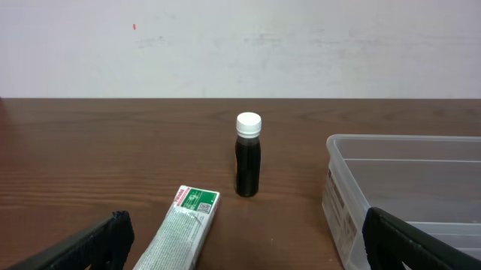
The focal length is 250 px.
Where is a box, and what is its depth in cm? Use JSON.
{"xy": [170, 253], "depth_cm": 23.1}
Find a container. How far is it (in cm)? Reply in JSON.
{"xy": [409, 175], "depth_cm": 30.4}
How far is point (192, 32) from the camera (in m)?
0.535
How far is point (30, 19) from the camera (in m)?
0.513
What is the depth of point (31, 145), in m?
0.427
